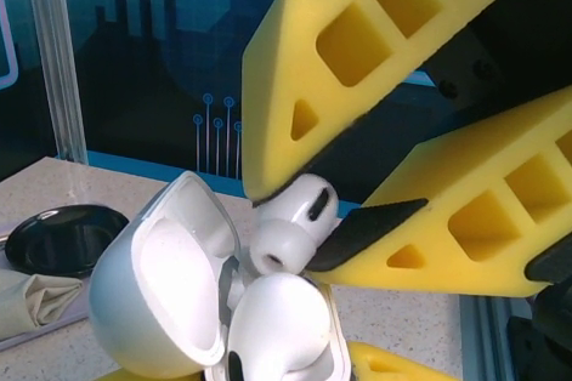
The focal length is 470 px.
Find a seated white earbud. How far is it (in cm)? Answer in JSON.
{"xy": [279, 327], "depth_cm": 7.4}
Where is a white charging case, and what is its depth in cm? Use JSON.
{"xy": [160, 280], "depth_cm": 7.1}
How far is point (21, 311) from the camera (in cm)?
44.7
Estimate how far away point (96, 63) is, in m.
0.802
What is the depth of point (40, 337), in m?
0.477
